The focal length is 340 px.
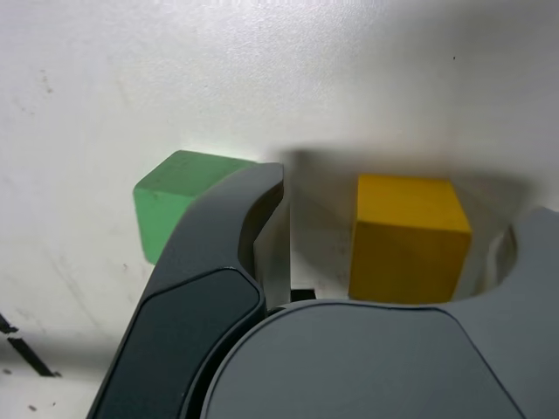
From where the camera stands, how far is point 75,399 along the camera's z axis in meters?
0.351

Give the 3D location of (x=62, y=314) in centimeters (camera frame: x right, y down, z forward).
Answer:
(-17.3, 8.5, 27.2)

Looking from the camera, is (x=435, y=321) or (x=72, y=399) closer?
(x=435, y=321)

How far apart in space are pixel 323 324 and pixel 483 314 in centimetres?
2.9

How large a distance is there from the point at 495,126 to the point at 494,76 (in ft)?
0.064

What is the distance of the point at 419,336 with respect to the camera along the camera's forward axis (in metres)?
0.058

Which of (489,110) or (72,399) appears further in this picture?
(72,399)

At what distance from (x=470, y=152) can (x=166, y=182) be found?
0.420 feet

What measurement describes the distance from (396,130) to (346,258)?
7.4cm

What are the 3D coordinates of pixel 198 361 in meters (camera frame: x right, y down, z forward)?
(-0.014, 0.027, 0.060)

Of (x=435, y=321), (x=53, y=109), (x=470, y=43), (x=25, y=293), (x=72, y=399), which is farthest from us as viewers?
(x=72, y=399)

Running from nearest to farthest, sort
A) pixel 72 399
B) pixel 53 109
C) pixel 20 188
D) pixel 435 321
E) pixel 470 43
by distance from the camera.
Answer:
pixel 435 321
pixel 470 43
pixel 53 109
pixel 20 188
pixel 72 399

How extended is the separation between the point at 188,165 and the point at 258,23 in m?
0.066

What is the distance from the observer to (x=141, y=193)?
13.8cm

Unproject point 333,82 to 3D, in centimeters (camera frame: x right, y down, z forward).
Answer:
(2.3, -5.2, 13.8)

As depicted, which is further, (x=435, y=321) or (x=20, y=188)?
(x=20, y=188)

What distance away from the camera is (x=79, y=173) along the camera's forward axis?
0.190 m

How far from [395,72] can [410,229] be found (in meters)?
0.062

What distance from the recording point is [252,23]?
0.132 metres

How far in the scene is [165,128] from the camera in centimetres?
16.4

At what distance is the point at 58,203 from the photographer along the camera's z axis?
20.6 cm

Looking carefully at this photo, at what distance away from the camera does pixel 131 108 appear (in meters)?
0.162

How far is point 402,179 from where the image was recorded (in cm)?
14.8
